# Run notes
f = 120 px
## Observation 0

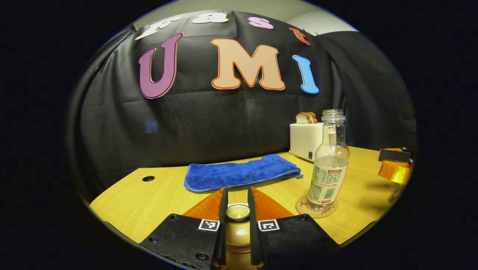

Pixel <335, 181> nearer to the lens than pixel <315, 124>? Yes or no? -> yes
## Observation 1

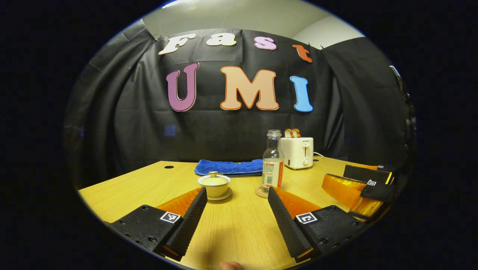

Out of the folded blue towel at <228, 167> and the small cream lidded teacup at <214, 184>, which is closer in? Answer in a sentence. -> The small cream lidded teacup is nearer the lens.
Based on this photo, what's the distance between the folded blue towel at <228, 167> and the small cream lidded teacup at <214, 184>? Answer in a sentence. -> That's roughly 22.0 centimetres.
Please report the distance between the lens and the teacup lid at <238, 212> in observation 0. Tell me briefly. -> Looks like 10.1 centimetres.
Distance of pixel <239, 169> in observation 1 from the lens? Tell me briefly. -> Maybe 45.0 centimetres.
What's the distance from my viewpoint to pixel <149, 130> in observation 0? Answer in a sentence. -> The camera is 40.0 centimetres from pixel <149, 130> in observation 0.
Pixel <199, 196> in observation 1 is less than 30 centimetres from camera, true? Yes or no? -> yes
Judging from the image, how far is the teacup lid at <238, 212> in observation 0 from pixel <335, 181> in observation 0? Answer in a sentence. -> It comes to 13.9 centimetres.
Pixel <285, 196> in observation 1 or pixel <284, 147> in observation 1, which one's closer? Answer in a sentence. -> The closer one is pixel <285, 196> in observation 1.
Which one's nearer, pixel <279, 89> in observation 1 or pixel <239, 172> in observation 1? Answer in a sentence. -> That's pixel <239, 172> in observation 1.
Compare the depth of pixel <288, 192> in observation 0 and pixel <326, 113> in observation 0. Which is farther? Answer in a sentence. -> Pixel <288, 192> in observation 0 lies farther out.
